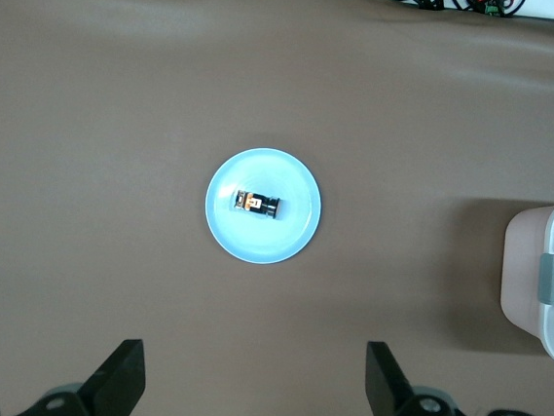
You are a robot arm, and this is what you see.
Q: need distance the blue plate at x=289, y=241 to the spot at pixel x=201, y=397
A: roughly 0.300 meters
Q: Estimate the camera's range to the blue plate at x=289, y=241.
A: Around 0.620 meters.
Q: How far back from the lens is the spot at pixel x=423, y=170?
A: Roughly 0.630 meters from the viewpoint.
